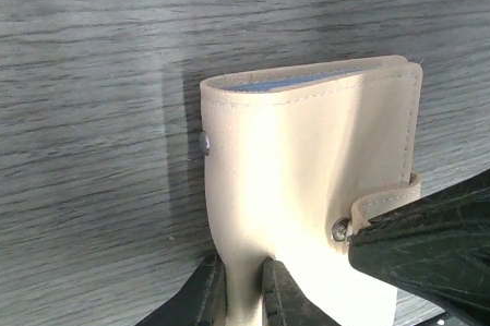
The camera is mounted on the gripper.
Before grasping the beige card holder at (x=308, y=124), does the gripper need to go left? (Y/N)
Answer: N
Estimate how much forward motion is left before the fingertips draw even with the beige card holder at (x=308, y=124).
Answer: 0.017 meters
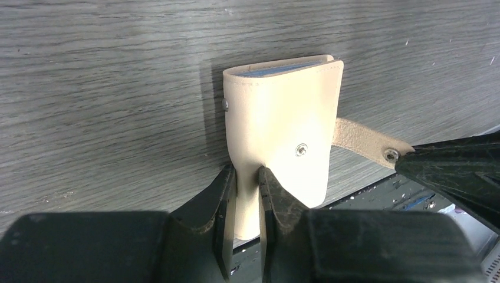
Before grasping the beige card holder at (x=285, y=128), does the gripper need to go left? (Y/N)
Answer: N
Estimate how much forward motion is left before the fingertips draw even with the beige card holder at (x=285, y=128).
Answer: 0.011 meters
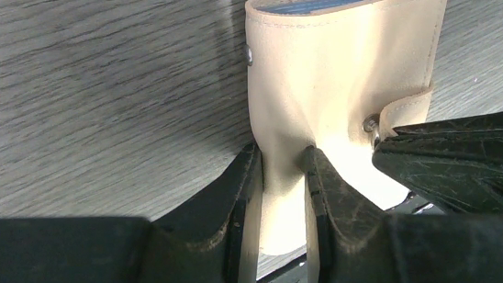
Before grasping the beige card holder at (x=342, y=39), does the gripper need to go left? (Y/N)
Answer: N
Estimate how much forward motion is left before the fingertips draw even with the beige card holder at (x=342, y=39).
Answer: 0.013 meters
